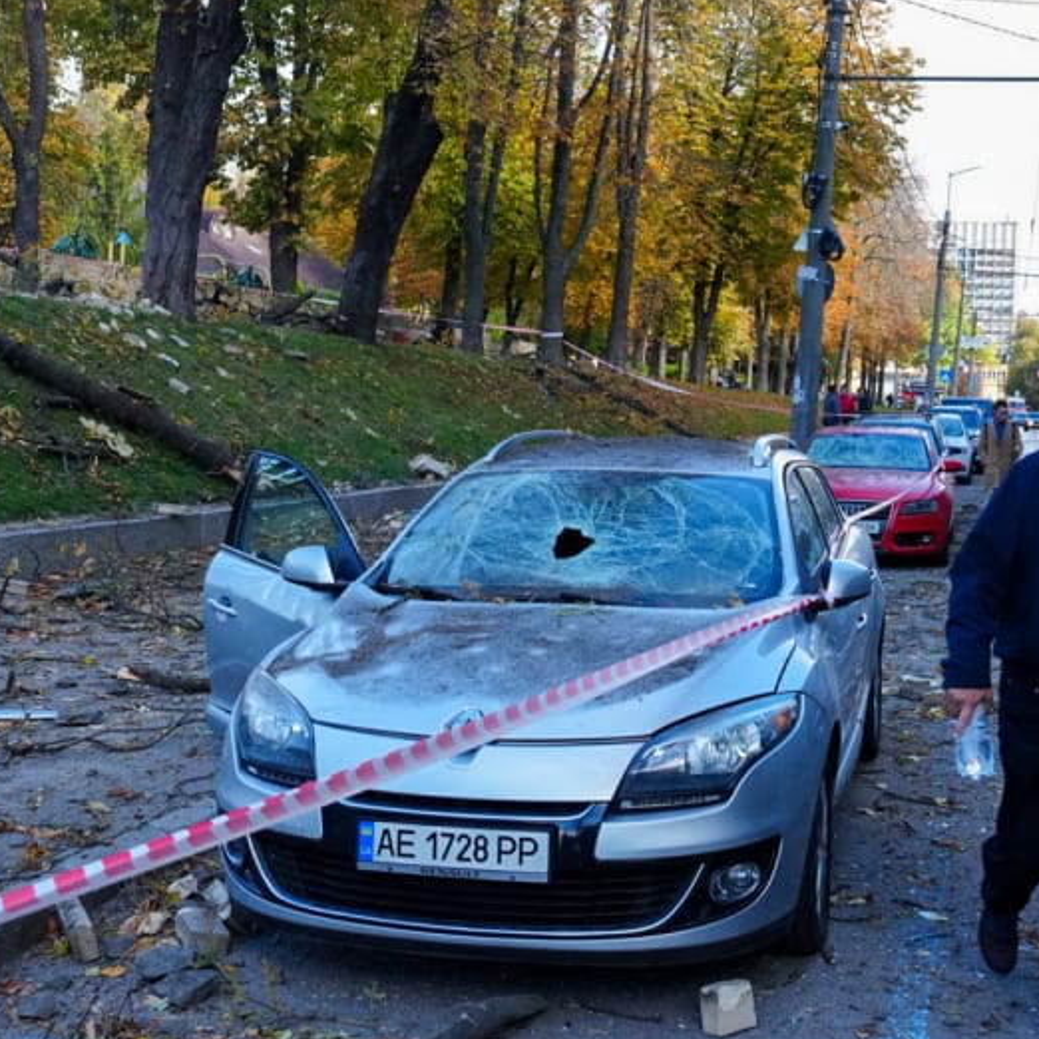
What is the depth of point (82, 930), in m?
4.789
